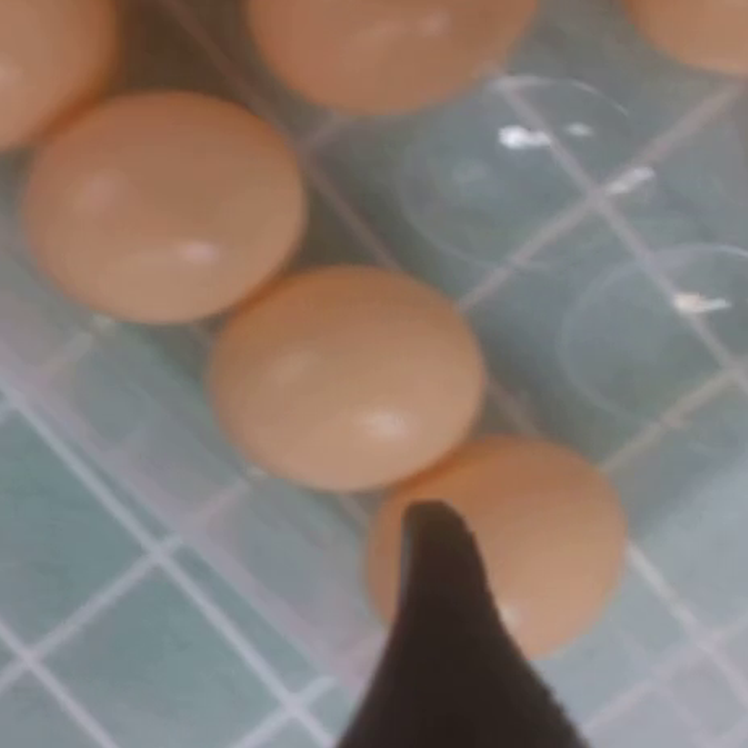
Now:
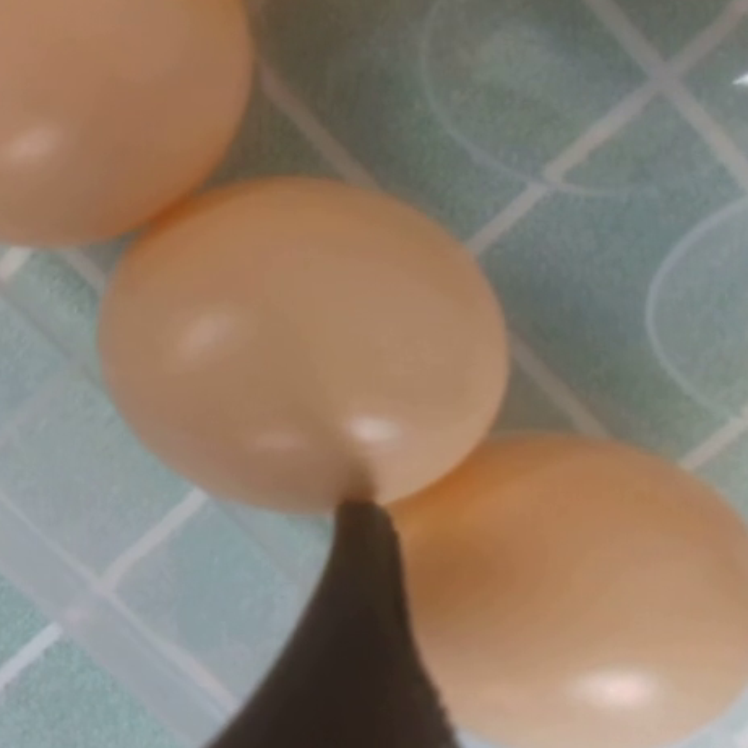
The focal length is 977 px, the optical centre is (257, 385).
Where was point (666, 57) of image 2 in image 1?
[598, 182]
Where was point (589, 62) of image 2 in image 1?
[543, 184]
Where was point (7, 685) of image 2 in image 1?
[83, 628]
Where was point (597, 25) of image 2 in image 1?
[549, 160]
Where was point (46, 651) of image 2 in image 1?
[117, 601]
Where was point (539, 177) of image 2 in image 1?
[506, 260]
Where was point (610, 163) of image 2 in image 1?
[555, 254]
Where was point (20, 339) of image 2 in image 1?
[123, 355]
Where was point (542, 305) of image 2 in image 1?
[505, 351]
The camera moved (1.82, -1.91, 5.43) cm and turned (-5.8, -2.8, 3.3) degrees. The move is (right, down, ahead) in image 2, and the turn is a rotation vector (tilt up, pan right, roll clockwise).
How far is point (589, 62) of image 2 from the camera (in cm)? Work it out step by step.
In image 1: (543, 184)
Lens distortion: small
Corrected for the turn = (543, 184) rotated by (5.8, 2.8, -3.3) degrees = (589, 56)
Parallax in y = 56 − 62 = -6 px, too small to triangulate
Estimated depth ≈ 13.8 cm
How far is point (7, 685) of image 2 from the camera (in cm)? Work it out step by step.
In image 1: (83, 628)
Lens distortion: small
Corrected for the turn = (83, 628) rotated by (5.8, 2.8, -3.3) degrees = (146, 532)
Parallax in y = 532 − 685 = -153 px
Pixels from centre = 532 − 385 = 147 px
Depth = (focal length × move down − pixels from centre × move ahead) / parallax = (977 × (-1.91) − 147 × 5.43) / (-153) = (-1866.07 − 798.21) / (-153) = -2664.28 / (-153) = 17.4 cm
